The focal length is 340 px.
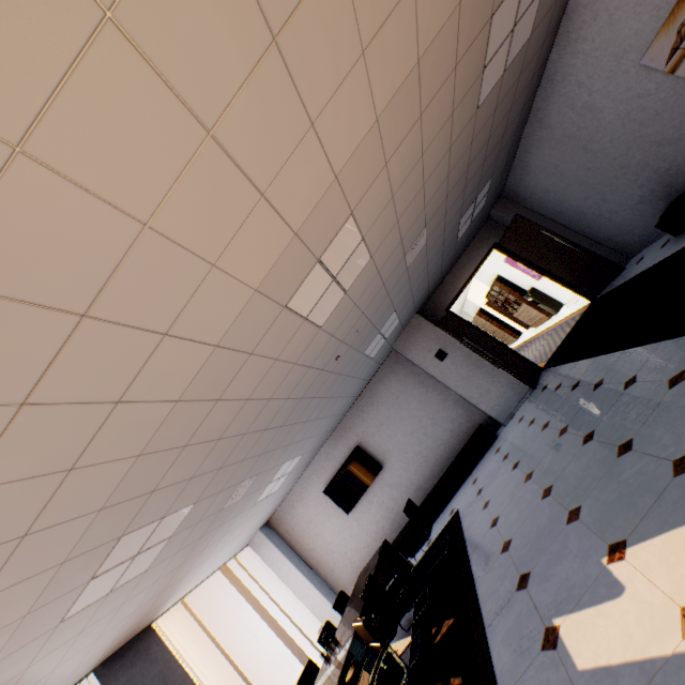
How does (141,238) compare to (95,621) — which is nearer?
(141,238)

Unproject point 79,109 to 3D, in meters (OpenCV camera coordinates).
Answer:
(-0.86, -0.77, 1.13)

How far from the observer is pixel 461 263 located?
8484 millimetres

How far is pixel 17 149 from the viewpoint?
1063 millimetres

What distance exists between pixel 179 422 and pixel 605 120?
689cm

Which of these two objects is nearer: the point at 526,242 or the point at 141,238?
the point at 141,238

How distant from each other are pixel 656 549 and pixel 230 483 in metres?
4.30

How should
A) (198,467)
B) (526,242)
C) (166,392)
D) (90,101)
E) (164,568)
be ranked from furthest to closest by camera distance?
(526,242)
(164,568)
(198,467)
(166,392)
(90,101)

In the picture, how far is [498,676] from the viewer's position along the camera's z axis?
2570 millimetres

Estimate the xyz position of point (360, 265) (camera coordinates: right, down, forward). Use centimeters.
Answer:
(19, -84, 378)

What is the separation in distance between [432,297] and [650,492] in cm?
651

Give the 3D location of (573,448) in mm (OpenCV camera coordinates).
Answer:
(2624, 1212, 3896)

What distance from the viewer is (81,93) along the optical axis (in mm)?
1106

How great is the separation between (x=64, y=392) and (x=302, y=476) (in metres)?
7.69

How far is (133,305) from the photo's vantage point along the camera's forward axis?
1734mm

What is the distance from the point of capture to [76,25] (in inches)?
39.7

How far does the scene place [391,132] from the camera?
8.85 ft

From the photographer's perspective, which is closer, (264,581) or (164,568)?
(164,568)

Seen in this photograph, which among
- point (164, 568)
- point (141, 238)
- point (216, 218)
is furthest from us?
point (164, 568)

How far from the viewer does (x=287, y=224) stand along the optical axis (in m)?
2.34

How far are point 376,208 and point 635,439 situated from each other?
3092mm

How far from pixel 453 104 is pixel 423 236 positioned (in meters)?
1.86

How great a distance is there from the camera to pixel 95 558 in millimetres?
2916
